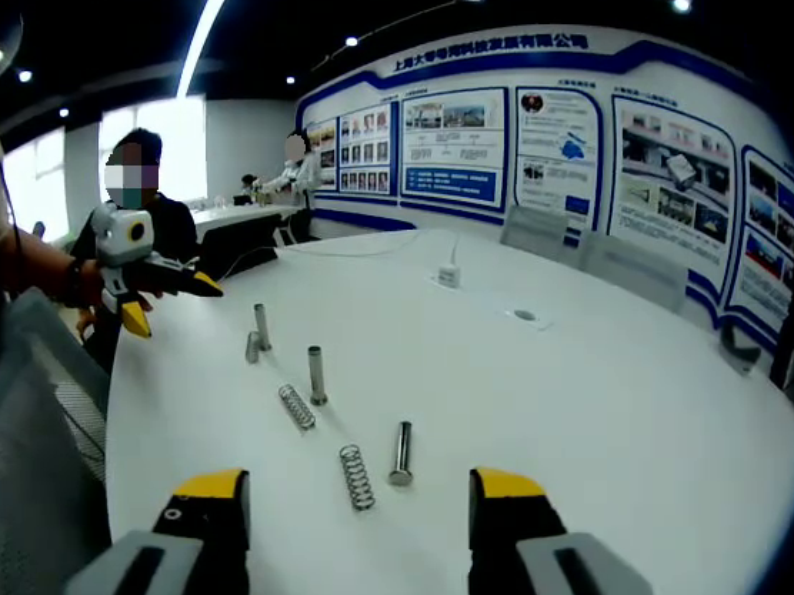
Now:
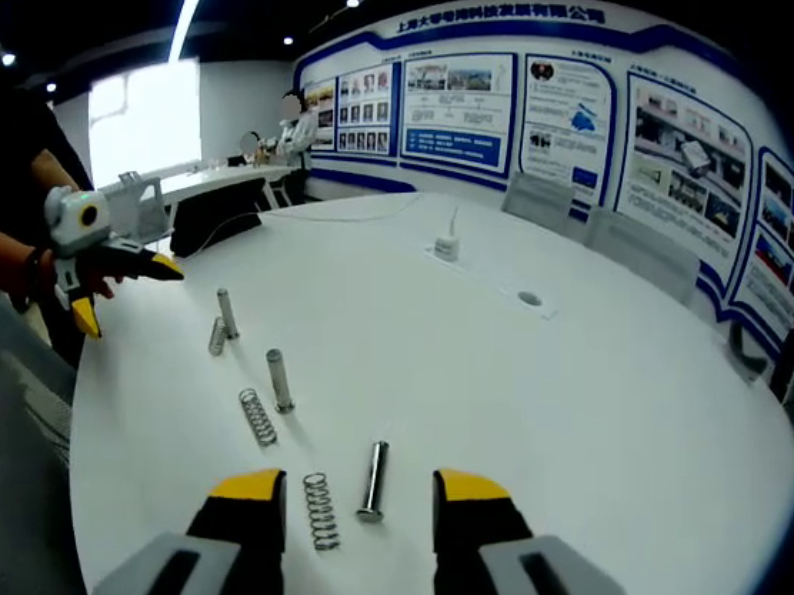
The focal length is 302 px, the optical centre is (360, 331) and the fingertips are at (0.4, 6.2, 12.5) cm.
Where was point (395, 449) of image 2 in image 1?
[417, 430]
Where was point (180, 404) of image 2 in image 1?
[222, 400]
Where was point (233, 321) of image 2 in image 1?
[267, 335]
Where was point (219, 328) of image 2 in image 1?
[253, 341]
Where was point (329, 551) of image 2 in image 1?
[366, 511]
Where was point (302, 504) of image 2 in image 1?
[339, 473]
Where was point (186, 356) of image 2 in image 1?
[223, 362]
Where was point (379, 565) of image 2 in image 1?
[411, 522]
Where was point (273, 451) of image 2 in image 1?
[311, 434]
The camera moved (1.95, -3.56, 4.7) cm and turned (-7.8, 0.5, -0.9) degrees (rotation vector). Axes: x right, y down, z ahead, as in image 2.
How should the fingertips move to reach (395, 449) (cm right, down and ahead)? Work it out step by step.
In image 1: (417, 430)
Lens distortion: small
Without the rotation = (417, 430) rotated by (7.8, -0.5, 0.9) degrees = (411, 387)
Disparity in y = 387 − 449 = -62 px
Pixels from centre = 387 − 331 = 56 px
Depth = (focal length × move down − pixels from centre × move ahead) ÷ disparity = (302 × (-3.56) − 56 × 4.7) ÷ (-62) = (-1075.12 − 263.2) ÷ (-62) = -1338.32 ÷ (-62) = 21.6 cm
Right of the camera ≈ 2.6 cm
Down from the camera ≈ 9.0 cm
From the fingertips = (right, down, depth) − fingertips = (2.6, 9.0, 21.6) − (0.4, 6.2, 12.5) = (2.2, 2.8, 9.1) cm
Is that point where the fingertips would close? no
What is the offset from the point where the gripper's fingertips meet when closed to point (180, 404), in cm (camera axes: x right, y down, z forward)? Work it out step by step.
In image 1: (222, 400)
Lens distortion: too large to triangulate
Depth ≈ 22.9 cm
Right of the camera ≈ -16.0 cm
Down from the camera ≈ 6.5 cm
From the fingertips = (right, down, depth) − fingertips = (-16.0, 6.5, 22.9) − (0.4, 6.2, 12.5) = (-16.4, 0.3, 10.4) cm
Is that point where the fingertips would close? no
